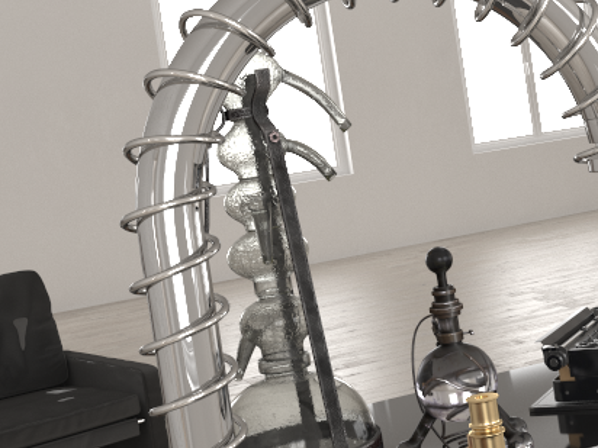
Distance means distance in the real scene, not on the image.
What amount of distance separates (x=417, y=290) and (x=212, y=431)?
9.59m

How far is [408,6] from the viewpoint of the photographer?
519 inches

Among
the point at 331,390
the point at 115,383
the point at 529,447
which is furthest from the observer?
the point at 115,383

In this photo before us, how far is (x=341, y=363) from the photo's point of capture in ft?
24.6

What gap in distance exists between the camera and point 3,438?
4.61m

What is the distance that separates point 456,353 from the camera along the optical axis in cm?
183

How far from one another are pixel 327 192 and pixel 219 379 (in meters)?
12.6

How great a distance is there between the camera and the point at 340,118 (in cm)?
170

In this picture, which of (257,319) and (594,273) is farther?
(594,273)

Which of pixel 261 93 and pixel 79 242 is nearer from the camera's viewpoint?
pixel 261 93

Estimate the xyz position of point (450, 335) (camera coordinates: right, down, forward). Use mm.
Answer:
(217, 159, 1836)

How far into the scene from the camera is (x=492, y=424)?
3.15ft

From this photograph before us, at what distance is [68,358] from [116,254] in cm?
697

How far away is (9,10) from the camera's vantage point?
12074 millimetres

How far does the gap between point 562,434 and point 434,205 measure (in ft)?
37.6

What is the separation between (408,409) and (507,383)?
0.20 m

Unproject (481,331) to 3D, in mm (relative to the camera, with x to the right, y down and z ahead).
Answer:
(1105, 651, 7770)

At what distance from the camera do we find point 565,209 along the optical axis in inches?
542

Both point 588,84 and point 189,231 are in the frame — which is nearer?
point 189,231

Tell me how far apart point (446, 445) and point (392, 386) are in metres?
4.81

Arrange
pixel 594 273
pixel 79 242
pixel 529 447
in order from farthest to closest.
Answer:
pixel 79 242 > pixel 594 273 > pixel 529 447

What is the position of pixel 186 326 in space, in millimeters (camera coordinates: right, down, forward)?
(-32, 30, 379)

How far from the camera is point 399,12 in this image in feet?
43.2
